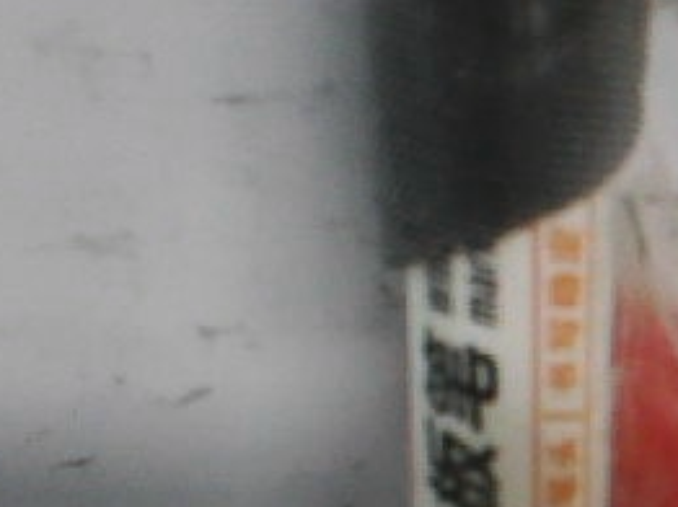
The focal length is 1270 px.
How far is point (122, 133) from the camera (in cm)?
11.0
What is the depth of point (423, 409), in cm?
10.0
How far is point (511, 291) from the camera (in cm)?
9.3
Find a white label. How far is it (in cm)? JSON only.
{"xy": [511, 322], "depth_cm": 9.3}
